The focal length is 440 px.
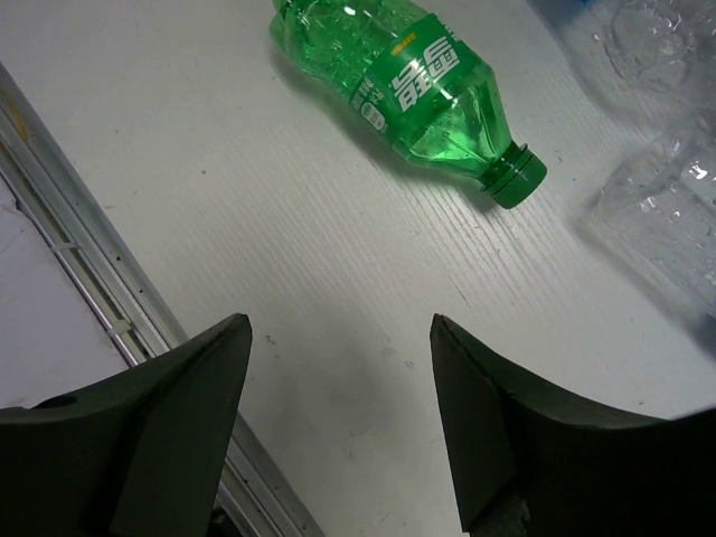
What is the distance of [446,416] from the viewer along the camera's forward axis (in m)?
0.126

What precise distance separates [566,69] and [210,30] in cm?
20.9

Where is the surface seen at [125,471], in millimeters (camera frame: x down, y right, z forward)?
(32, -38, 72)

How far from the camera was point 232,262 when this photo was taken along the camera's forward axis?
0.880 ft

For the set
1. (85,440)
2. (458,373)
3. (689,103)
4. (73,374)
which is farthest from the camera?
(73,374)

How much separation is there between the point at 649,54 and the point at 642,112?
3.2 centimetres

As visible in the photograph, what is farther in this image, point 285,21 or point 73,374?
point 73,374

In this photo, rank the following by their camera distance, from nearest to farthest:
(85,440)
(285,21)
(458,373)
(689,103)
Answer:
(85,440)
(458,373)
(285,21)
(689,103)

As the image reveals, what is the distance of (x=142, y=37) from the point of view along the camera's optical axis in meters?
0.261

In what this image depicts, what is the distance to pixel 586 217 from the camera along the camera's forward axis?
0.832 ft

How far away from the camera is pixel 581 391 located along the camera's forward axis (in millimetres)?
261

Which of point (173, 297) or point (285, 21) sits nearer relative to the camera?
point (285, 21)

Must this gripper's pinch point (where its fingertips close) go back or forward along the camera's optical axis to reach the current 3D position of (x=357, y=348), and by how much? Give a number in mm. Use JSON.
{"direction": "forward", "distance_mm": 118}

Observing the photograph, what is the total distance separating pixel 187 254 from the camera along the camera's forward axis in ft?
0.885

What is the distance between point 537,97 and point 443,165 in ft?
0.258

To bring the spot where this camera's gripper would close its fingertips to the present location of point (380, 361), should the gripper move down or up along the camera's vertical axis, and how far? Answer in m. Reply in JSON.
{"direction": "down", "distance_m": 0.036}

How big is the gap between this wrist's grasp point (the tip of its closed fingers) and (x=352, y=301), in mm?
116

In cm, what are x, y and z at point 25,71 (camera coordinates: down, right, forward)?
(-12.6, -20.5, 26.7)

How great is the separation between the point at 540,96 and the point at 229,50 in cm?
18.4

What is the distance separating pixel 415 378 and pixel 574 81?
19.6 cm

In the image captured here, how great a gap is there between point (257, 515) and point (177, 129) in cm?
24.7

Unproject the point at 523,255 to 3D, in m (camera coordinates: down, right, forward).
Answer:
(-0.012, 0.097, 0.257)

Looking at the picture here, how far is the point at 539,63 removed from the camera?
0.816 ft

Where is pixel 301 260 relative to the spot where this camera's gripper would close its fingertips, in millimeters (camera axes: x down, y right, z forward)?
(-26, -28, 116)

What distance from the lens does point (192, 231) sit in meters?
0.268

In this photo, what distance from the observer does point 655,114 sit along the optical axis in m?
0.247

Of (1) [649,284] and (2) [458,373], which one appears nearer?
(2) [458,373]
